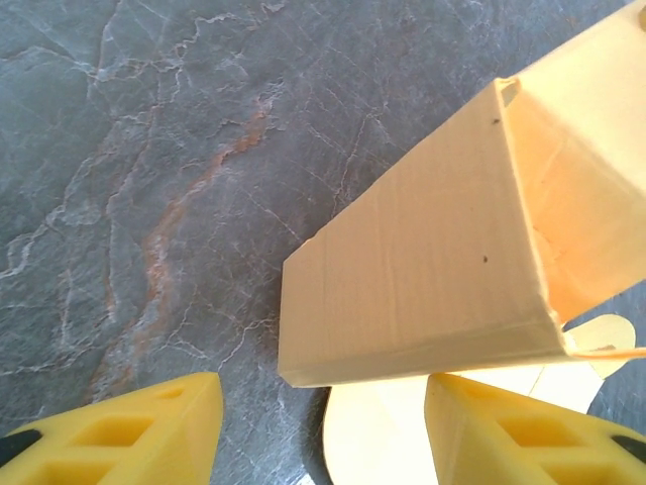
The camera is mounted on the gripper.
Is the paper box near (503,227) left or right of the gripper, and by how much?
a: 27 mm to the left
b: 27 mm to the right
b
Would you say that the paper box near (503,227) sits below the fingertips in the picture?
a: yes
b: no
b
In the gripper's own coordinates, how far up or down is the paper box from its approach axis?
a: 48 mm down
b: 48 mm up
b
